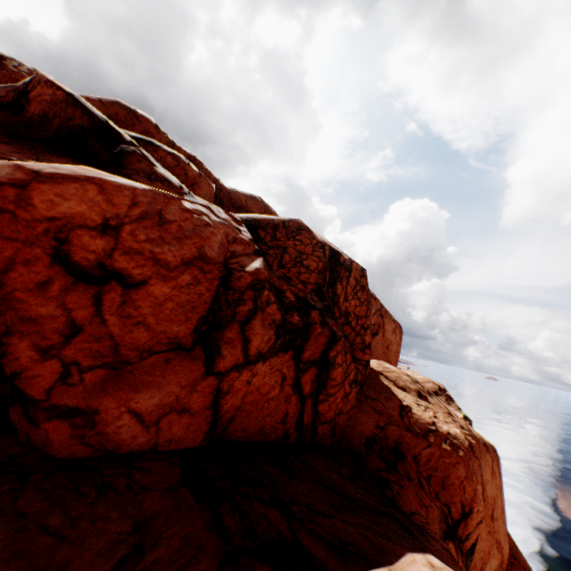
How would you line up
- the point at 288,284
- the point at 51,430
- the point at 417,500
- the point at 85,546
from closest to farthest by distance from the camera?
the point at 85,546 < the point at 51,430 < the point at 288,284 < the point at 417,500

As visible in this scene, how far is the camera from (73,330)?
5910 millimetres

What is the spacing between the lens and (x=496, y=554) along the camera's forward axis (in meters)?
16.6

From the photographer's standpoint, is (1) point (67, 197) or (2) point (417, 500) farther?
(2) point (417, 500)

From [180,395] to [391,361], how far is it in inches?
1168

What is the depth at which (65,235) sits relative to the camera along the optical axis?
18.2 feet

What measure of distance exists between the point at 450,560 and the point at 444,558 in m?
0.51

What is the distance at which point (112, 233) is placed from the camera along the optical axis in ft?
19.7

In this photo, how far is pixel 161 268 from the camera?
6.81 m

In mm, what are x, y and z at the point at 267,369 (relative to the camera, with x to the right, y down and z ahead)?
(-518, 2386, 8078)

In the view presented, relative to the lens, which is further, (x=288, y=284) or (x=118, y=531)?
(x=288, y=284)

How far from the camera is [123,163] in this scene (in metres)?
13.7

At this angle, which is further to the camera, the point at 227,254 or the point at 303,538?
the point at 227,254

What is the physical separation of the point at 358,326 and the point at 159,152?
15748 mm

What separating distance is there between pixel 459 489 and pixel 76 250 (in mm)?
15498

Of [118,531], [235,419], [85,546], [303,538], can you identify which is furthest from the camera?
[235,419]

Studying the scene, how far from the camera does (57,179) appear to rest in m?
5.50

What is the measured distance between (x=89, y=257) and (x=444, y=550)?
11180 millimetres

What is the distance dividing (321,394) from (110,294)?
7206mm

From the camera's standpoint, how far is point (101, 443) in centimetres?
547

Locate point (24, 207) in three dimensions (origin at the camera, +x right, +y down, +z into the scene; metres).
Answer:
(-4.67, -1.40, 5.11)

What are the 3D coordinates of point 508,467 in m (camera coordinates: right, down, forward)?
(43.69, 35.49, 55.81)

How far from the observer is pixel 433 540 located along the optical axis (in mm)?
7645
